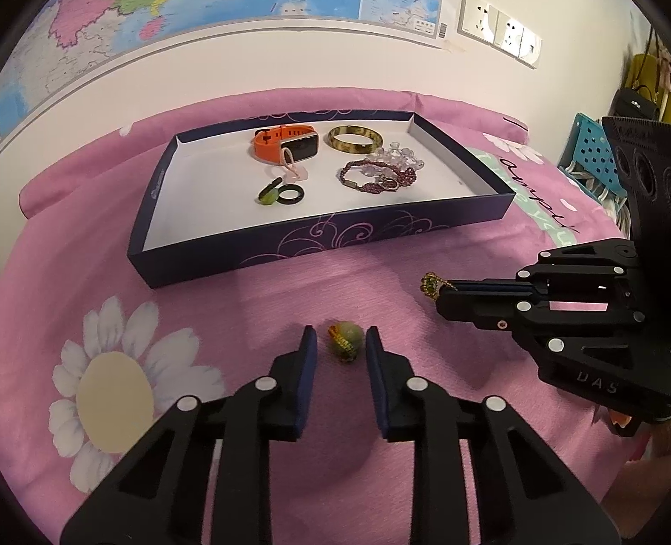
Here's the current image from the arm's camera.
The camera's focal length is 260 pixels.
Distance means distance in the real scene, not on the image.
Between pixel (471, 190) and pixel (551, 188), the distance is 195 millimeters.
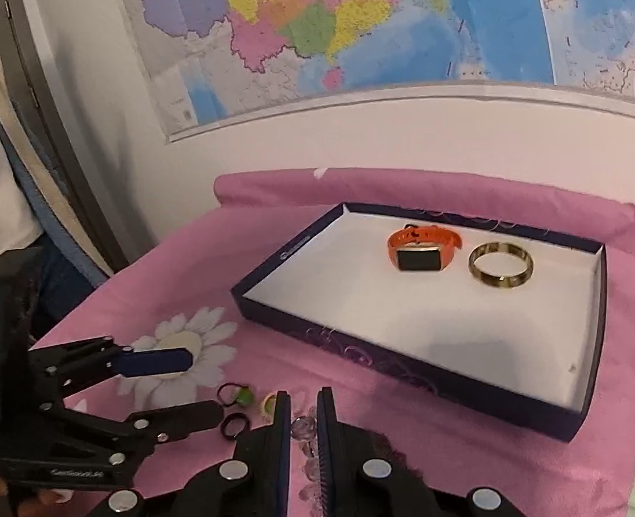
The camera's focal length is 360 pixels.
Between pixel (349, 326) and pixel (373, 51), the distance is 331 millimeters.
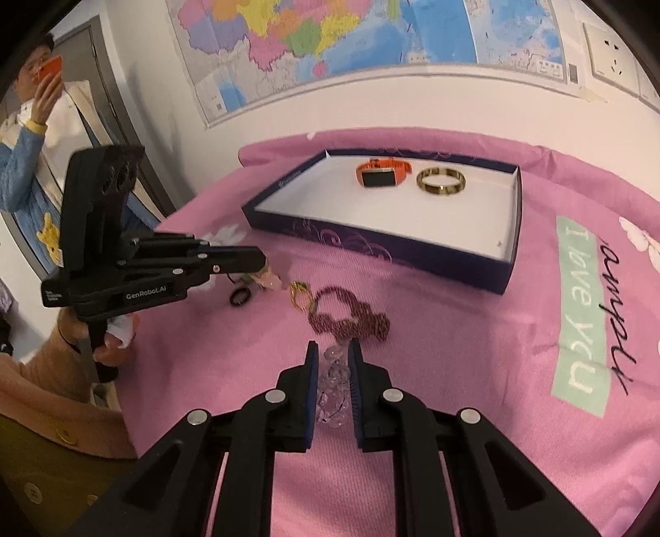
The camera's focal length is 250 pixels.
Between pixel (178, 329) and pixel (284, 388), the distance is 192 millimeters.
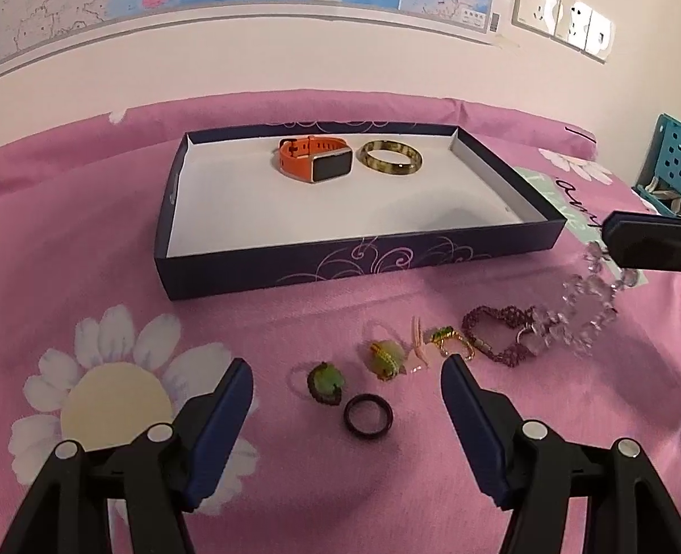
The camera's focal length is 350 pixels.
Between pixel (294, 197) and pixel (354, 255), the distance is 97 millimeters.
